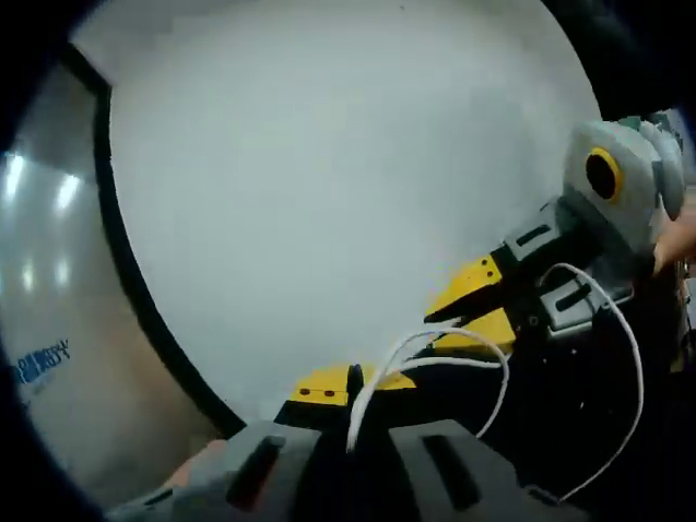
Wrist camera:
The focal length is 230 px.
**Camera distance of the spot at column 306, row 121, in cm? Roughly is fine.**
56

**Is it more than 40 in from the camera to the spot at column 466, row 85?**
no

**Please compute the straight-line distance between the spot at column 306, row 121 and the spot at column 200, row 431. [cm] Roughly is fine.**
93

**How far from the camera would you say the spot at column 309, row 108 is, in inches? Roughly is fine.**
22

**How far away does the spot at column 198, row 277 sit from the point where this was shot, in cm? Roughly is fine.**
51

